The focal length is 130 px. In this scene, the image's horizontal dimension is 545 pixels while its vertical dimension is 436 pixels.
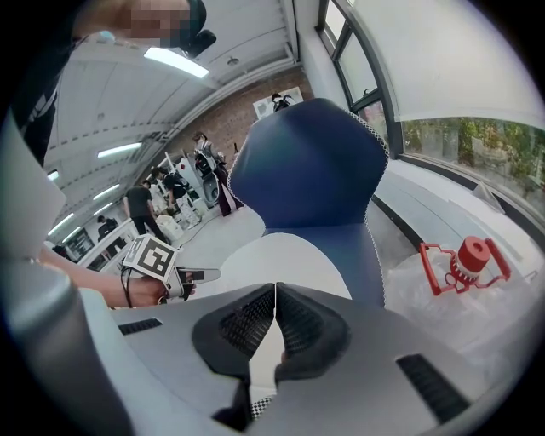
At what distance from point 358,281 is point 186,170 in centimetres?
413.0

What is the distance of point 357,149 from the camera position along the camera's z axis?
0.822 feet

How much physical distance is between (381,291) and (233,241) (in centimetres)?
156.0

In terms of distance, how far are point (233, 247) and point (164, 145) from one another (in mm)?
4821

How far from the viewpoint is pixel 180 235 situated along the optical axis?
93.14 inches

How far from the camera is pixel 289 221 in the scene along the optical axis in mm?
455

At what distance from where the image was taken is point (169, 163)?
3.191 metres

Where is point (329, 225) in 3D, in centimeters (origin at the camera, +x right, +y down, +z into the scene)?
(17.9, 2.4, 40.7)

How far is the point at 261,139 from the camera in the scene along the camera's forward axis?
364 millimetres

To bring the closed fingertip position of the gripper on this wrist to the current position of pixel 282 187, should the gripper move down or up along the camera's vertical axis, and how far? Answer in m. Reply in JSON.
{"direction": "up", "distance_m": 0.145}

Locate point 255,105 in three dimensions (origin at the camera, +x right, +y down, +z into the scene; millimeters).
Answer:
(-442, -2606, 2386)

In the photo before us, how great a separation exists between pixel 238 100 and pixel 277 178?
12.317ft

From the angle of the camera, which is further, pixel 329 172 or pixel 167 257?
pixel 329 172

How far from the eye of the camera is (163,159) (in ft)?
11.880

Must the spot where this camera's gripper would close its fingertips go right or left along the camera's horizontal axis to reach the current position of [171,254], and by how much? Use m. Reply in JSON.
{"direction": "left", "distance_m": 0.184}

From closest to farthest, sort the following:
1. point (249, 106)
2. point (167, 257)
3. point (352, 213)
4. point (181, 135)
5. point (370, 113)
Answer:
point (167, 257), point (352, 213), point (370, 113), point (249, 106), point (181, 135)

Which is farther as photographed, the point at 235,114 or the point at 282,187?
the point at 235,114

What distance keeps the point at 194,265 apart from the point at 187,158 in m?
2.979

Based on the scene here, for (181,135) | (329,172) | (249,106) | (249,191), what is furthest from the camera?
(181,135)

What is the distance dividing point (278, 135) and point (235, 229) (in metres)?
1.648

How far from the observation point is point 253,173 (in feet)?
1.283

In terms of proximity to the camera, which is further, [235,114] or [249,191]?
[235,114]

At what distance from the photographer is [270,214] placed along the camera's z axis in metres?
0.463

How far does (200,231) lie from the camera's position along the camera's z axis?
2282 mm

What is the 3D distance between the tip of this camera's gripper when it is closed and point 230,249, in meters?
1.461

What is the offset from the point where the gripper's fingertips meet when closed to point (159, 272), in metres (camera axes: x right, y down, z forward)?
(-0.196, 0.042, 0.065)

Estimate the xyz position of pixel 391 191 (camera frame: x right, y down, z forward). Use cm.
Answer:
(95.6, -22.2, 83.4)
